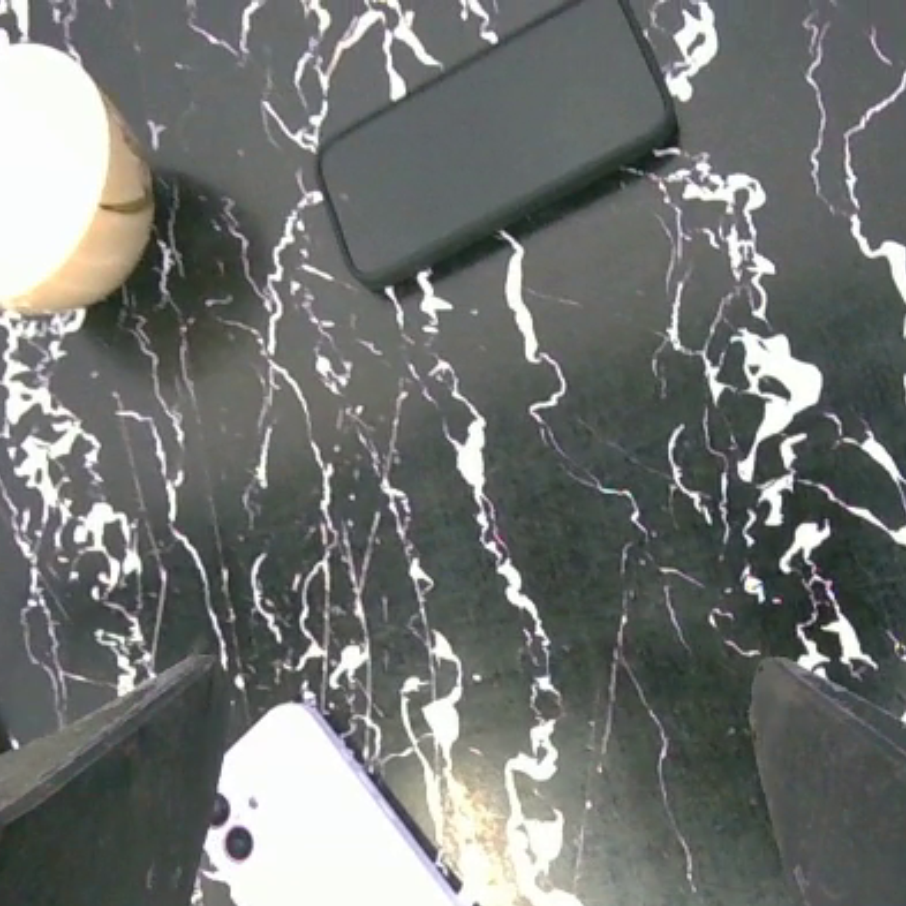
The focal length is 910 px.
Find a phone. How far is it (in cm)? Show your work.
Pixel: (559, 104)
Endpoints: (333, 221), (650, 56)
Span in the image = sqrt((650 - 333)^2 + (221 - 56)^2) = 357 px
Actual span ≈ 14.9 cm
Distance = focal length * actual span / span in the image = 910 * 14.9 / 357 = 38.0 cm
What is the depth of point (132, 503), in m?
0.428
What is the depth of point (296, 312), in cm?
41.1
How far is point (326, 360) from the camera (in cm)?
40.4
